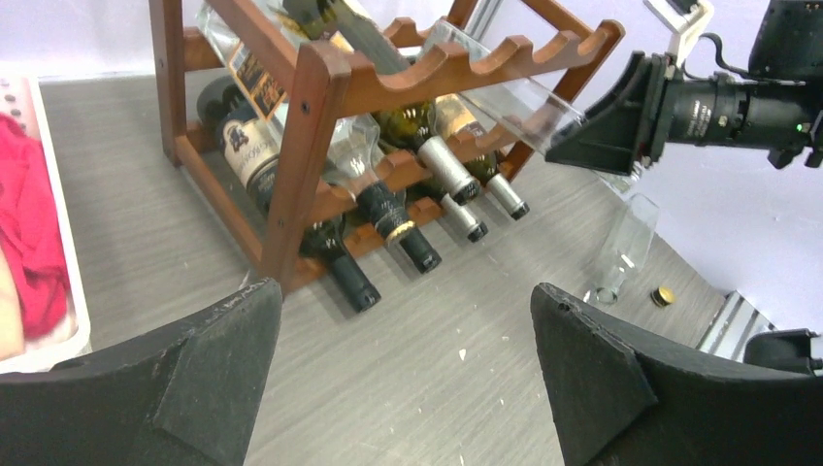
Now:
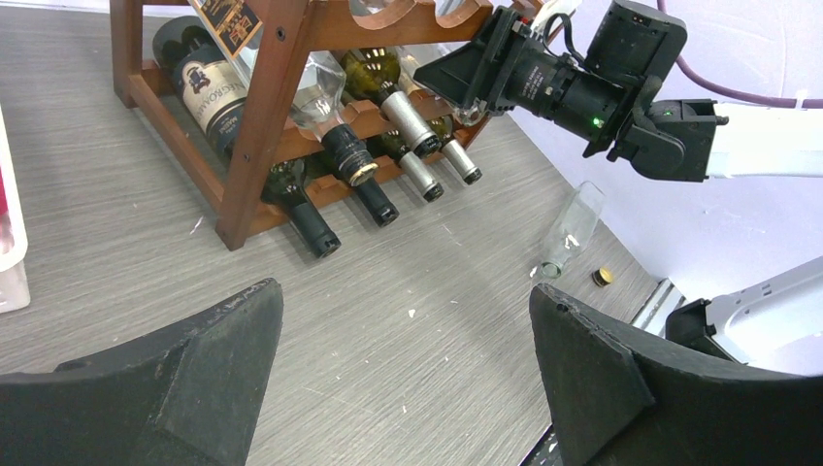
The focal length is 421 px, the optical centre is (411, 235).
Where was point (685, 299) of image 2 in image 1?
[759, 313]
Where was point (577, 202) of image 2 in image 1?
[629, 217]
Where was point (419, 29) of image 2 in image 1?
[453, 80]
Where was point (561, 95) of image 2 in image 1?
moved
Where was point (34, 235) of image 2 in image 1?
[97, 304]
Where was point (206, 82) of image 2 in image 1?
[245, 139]
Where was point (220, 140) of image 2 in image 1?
[259, 196]
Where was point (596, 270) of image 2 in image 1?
[655, 289]
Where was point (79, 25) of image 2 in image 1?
[128, 92]
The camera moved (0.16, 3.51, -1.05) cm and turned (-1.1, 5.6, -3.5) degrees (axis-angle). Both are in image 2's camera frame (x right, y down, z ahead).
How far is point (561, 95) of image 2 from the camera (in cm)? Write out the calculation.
Same point in image 1: it moved, so can't triangulate
Depth ≈ 37.8 cm
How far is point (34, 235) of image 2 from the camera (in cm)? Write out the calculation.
Same point in image 1: (97, 304)
Lens distortion: small
With the camera's turn undone = (97, 304) rotated by (1.1, -5.6, 3.5) degrees = (25, 279)
Disparity in y = 279 − 235 = 44 px
Pixels from centre = 279 − 235 = 44 px
Depth = (focal length × move down − pixels from centre × move ahead) / disparity = (421 × 3.51 − 44 × (-1.05)) / 44 = (1477.71 − (-46.2)) / 44 = 1523.91 / 44 = 34.6 cm
